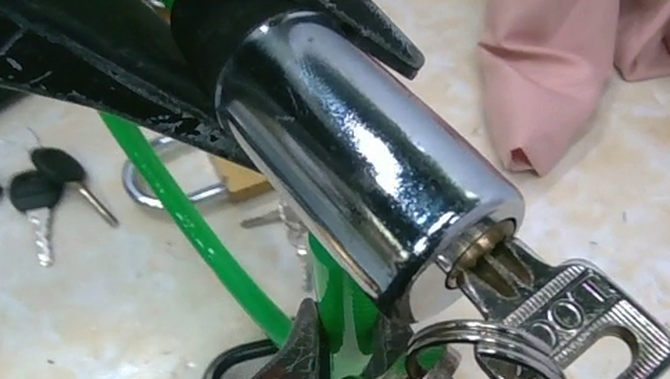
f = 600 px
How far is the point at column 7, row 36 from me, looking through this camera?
3.0 inches
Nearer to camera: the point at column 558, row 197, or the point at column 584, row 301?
the point at column 584, row 301
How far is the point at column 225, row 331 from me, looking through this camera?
11.7 inches
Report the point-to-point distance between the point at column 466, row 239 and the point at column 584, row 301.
0.7 inches
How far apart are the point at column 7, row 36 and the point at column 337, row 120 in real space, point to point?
1.6 inches
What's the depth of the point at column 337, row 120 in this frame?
2.8 inches
